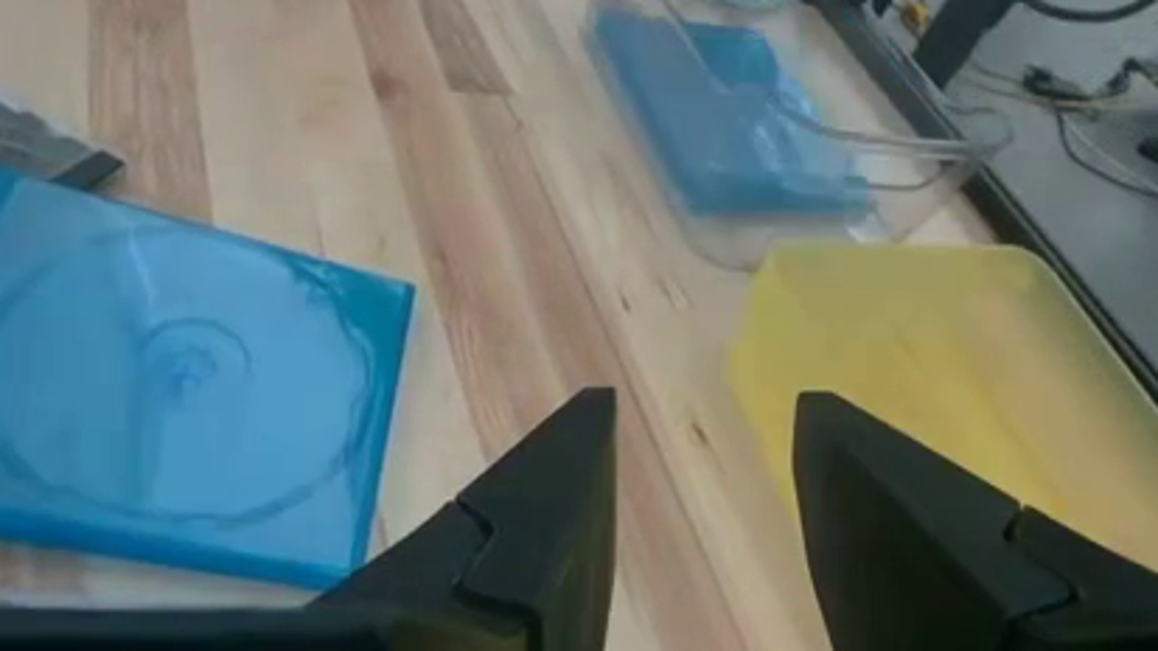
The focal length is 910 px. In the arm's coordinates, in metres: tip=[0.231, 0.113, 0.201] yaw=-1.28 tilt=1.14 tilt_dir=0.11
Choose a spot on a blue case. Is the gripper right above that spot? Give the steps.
Blue case: at (105, 383)
Going straight down, the gripper lands: below the picture
Error right in the picture ≈ -0.115 m
Error up in the picture ≈ 0.120 m
Picture right, in the arm's axes = (cos(yaw), sin(yaw)) = (cos(-1.28), sin(-1.28)) = (0.287, -0.958)
Picture up, in the arm's axes = (-sin(yaw), cos(yaw)) = (0.958, 0.287)
Move = error right * picture right + error up * picture up = -0.115 * (0.287, -0.958) + 0.120 * (0.958, 0.287) = (0.082, 0.145) m
Target = tip + move = (0.231, 0.113) + (0.082, 0.145) = (0.313, 0.258) m
Distance to move = sqrt(0.082^2 + 0.145^2) = 0.167 m
Lined up (within 0.02 m)? 0.167 >= 0.02, so no
